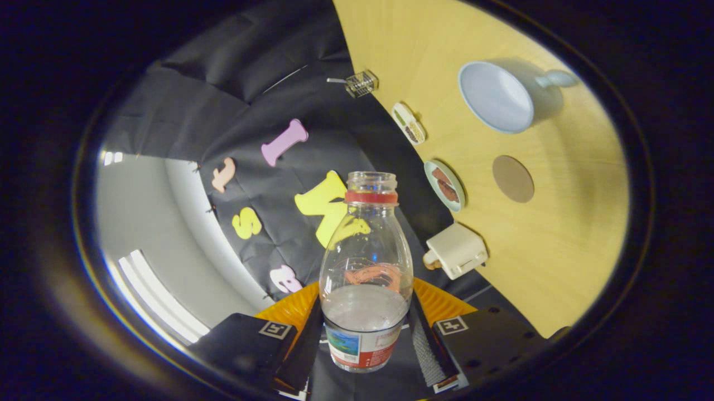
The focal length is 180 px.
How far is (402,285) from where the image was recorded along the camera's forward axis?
94 millimetres

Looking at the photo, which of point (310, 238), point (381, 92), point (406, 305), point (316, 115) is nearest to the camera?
point (406, 305)

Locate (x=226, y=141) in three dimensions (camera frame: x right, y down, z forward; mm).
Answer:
(-883, -496, 877)

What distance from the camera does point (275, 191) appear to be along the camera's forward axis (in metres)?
0.888

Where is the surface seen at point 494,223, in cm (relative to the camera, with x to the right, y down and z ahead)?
(31.5, 4.2, 35.0)

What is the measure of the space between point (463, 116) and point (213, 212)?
4.896 ft

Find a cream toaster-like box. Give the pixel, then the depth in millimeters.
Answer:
(456,250), 465 millimeters

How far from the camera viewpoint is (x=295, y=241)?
91.7cm

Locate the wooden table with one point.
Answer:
(558,250)

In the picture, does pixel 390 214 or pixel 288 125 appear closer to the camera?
pixel 390 214

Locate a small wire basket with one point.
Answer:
[361,84]

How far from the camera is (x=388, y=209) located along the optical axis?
0.104 meters

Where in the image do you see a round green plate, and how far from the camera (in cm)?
[445, 185], 49.2 cm

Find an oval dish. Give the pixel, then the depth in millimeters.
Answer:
(409, 122), 454 millimeters

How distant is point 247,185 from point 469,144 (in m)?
1.083

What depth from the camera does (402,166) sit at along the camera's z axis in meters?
0.704

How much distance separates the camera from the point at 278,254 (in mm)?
967

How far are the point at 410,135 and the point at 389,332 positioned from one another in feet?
1.860

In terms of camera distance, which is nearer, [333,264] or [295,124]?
[333,264]

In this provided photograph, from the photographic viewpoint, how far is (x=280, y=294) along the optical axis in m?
1.021

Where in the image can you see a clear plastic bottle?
(366, 267)

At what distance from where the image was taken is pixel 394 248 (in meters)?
0.097

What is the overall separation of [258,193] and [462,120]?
39.96 inches
